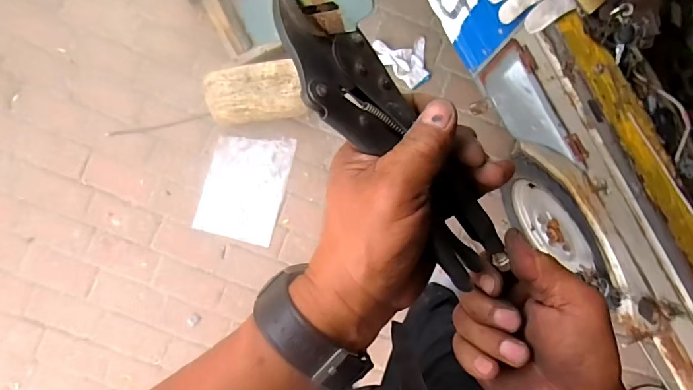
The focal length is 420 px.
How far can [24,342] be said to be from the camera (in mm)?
1251

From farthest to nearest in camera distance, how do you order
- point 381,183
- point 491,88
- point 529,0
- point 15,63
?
point 15,63 > point 491,88 > point 529,0 > point 381,183

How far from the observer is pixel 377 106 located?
9.62 inches

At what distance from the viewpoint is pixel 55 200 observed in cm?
123.6

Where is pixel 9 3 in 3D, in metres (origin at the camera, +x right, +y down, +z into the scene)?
(-0.900, -0.515, 1.197)

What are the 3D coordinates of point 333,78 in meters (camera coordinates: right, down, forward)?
(-0.007, -0.064, 0.232)

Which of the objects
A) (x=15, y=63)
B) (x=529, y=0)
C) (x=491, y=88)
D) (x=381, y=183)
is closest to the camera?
(x=381, y=183)

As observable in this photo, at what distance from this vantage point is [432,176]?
225 millimetres

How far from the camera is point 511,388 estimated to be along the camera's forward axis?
0.875 ft

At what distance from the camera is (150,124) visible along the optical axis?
3.992ft

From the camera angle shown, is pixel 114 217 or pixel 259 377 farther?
pixel 114 217

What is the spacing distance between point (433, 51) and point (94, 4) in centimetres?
94.5

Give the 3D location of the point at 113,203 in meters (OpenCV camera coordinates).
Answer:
(-0.644, 0.023, 1.230)

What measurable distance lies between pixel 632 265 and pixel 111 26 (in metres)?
1.356

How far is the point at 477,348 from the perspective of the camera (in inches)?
10.74

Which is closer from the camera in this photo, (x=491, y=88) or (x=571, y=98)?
(x=571, y=98)

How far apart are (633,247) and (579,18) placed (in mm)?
387

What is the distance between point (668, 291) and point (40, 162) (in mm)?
1502

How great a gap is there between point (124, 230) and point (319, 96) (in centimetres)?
119.0

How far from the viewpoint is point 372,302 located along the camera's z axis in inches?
8.84

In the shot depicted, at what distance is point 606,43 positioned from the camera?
58.9cm

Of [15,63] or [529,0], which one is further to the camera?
[15,63]

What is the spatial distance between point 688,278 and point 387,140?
623mm
